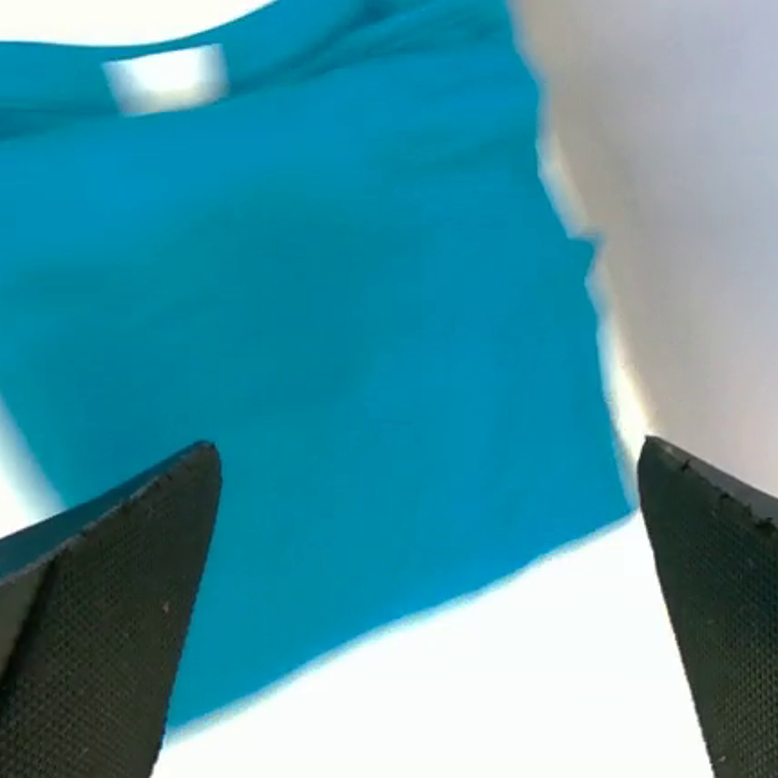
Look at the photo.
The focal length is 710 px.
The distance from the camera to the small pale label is 10 inches.
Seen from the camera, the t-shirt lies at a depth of 10 inches.
